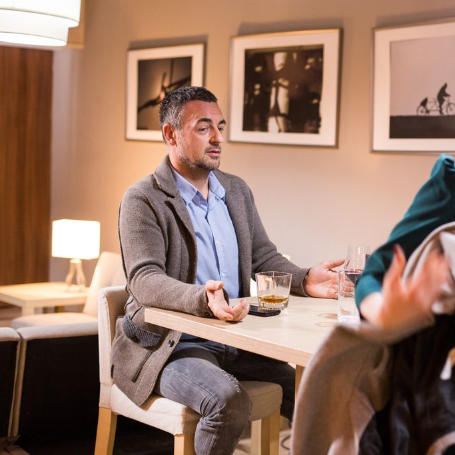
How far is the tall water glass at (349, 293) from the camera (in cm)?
237.3
